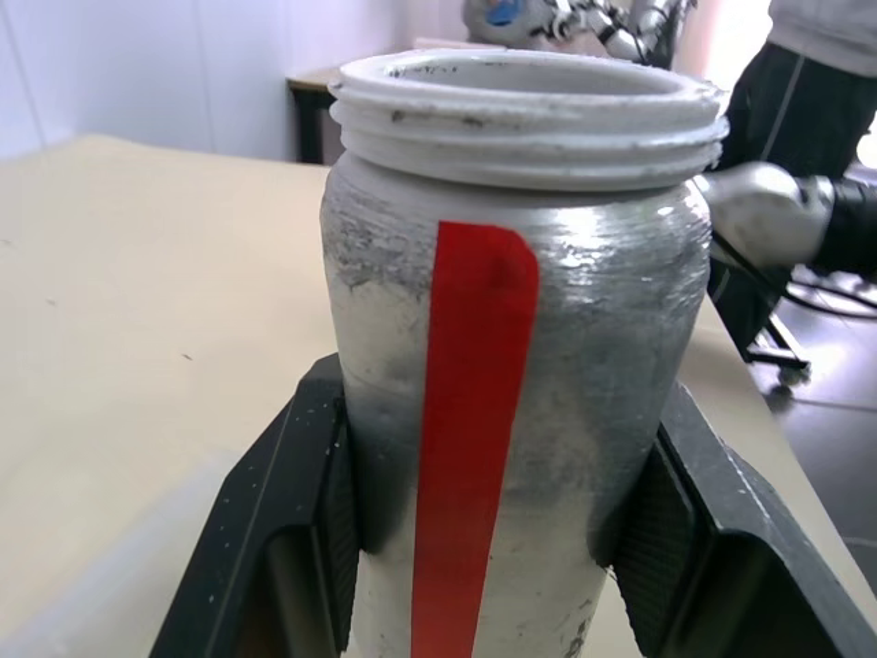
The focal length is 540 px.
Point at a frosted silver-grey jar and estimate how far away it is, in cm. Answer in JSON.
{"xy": [515, 222], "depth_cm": 5.4}
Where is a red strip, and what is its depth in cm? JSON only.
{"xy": [448, 528], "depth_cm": 6.6}
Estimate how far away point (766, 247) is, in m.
0.34
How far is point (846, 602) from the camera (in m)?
0.06
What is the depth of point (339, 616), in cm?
6.6
